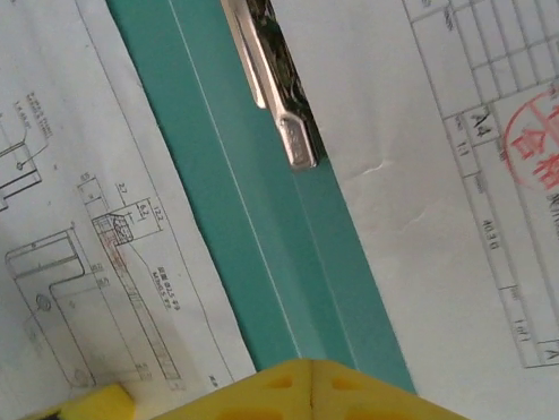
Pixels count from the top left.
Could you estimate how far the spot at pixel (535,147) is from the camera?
10.6 centimetres
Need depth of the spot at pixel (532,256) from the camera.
11.3 centimetres
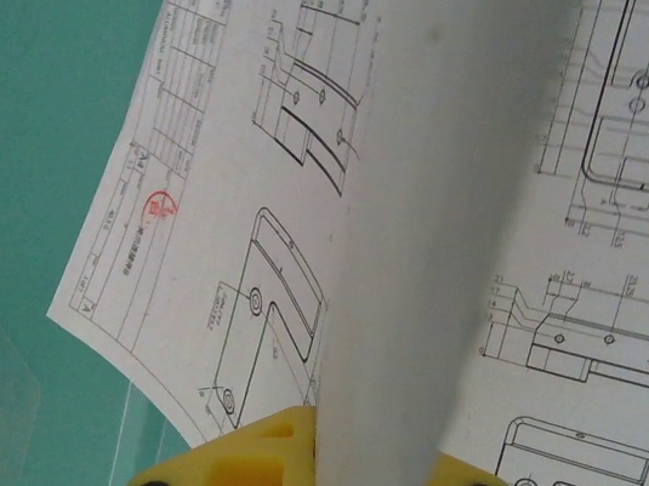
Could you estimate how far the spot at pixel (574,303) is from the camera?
13.8 centimetres
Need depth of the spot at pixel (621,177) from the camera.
13.6 centimetres
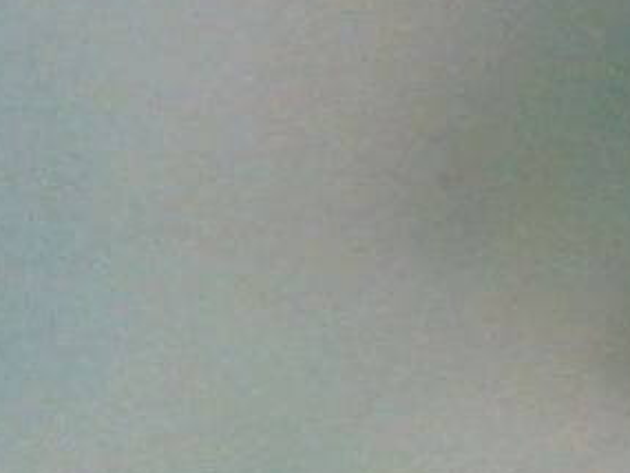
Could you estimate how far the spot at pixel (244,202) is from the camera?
12.8 centimetres
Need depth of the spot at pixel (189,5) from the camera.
11.9 centimetres
